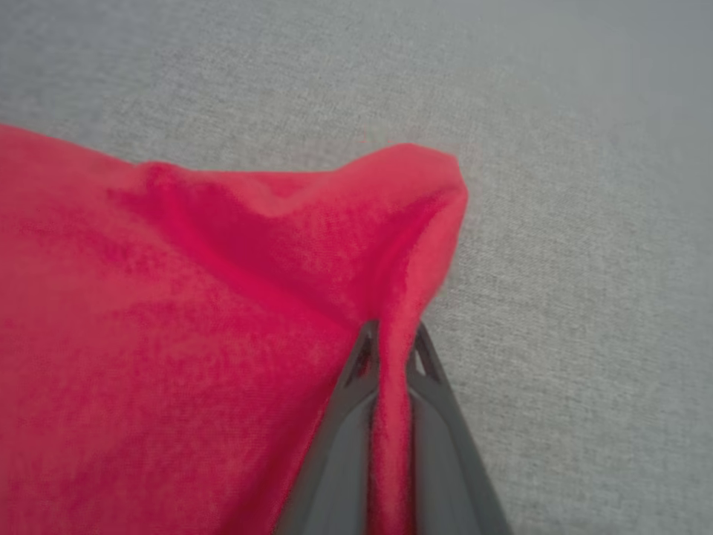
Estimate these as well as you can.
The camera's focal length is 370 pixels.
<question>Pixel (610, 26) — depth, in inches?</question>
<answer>about 8 in</answer>
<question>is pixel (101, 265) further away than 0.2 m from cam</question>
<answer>no</answer>
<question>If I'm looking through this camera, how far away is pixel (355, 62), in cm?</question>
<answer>about 16 cm</answer>
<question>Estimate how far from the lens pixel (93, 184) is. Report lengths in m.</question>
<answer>about 0.11 m</answer>
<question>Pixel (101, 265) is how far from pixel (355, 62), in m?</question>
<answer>about 0.13 m</answer>
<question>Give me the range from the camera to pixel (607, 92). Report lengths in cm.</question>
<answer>about 18 cm</answer>
